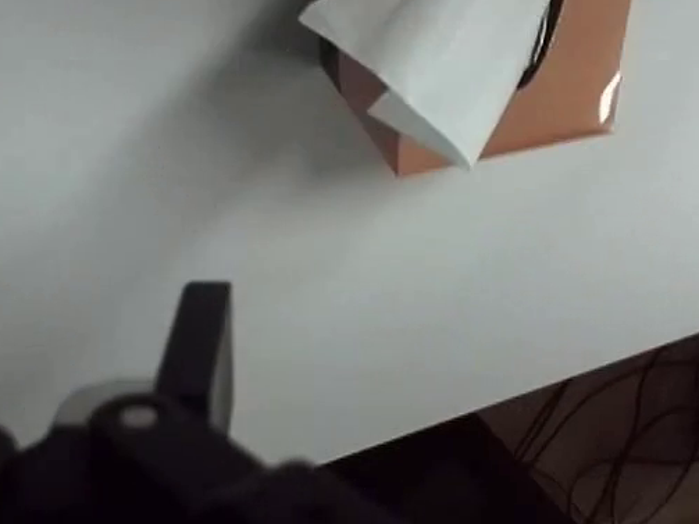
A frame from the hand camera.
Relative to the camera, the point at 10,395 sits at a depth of 0.643 m.
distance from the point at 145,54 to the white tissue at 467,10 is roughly 0.225 m
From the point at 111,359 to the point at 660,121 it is 0.393 m.
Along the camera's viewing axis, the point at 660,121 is 0.683 m out.
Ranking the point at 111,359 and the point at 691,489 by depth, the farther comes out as the point at 691,489.
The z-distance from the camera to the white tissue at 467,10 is 0.368 m.
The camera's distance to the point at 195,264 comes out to 0.628 m.
